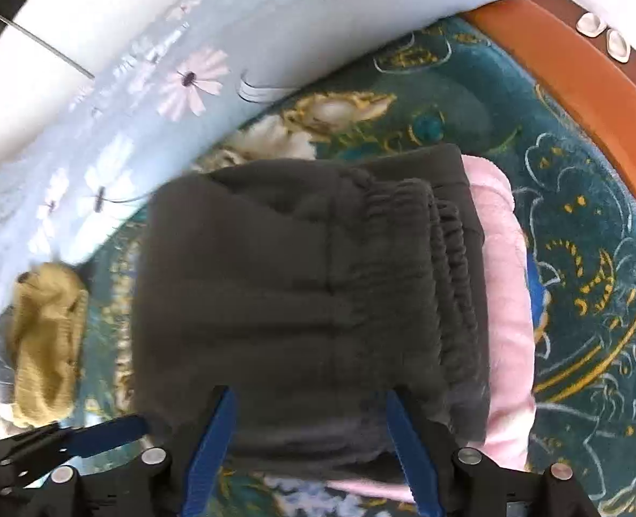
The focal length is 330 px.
How much distance lies between the point at x=451, y=51 and the pink garment seen at x=503, y=292, point to point (cm)? Answer in JSON. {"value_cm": 32.3}
Tell me the distance from the camera to the pink garment seen at x=503, y=292. Answer in cm. Answer in JSON. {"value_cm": 17.0}
What is the distance between the camera and the point at x=197, y=316 (cm)? Answer in JSON. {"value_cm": 15.5}
does the point at x=238, y=339 sit further than 9 centimeters away from the lens
Answer in JSON. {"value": true}
I want to know how far the point at x=359, y=236 is from the camera. Answer in cm. Answer in JSON. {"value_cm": 14.2}
What's the camera's distance to the point at x=167, y=317 (cm)? Answer in JSON. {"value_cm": 16.1}
Work out how far the point at x=451, y=51 is from the camera's viewpoint. Answer in cm. Answer in JSON. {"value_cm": 32.6}
